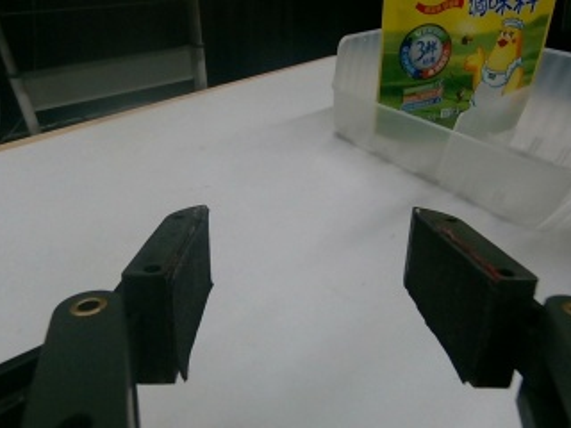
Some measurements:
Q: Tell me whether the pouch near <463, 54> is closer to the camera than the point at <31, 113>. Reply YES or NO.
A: YES
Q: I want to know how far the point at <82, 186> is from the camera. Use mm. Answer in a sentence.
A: The camera is separated from the point at <82, 186> by 347 millimetres.
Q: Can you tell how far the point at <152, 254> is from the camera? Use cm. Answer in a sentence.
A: The point at <152, 254> lies at roughly 8.0 centimetres from the camera.
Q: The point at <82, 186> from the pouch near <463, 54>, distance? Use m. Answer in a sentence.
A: The pouch near <463, 54> lies at a distance from the point at <82, 186> of about 0.361 metres.
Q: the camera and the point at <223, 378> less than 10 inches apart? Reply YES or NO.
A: YES
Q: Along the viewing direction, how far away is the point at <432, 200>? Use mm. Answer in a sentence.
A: The point at <432, 200> has a depth from the camera of 348 millimetres.
